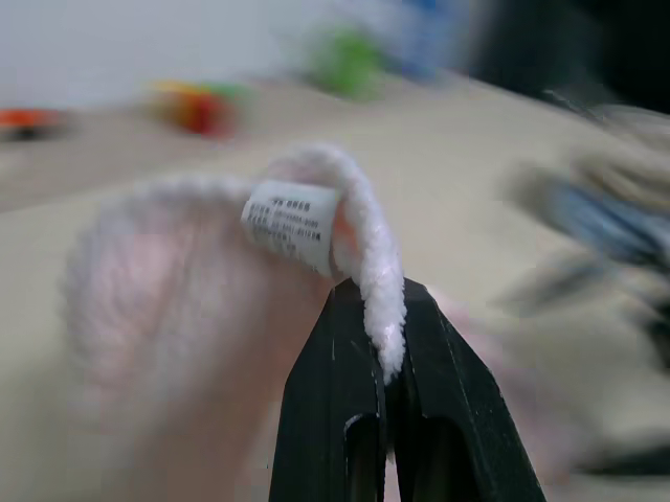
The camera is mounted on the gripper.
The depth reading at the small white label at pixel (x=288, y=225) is 9.6 centimeters.
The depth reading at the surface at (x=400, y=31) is 81.4 centimeters.
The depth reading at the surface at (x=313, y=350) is 6.4 centimeters.
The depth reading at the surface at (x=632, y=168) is 34.9 centimeters.
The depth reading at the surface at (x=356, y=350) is 6.4 centimeters.
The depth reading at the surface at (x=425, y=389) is 6.0 centimeters.
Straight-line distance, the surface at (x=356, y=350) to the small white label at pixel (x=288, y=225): 4.2 centimeters.
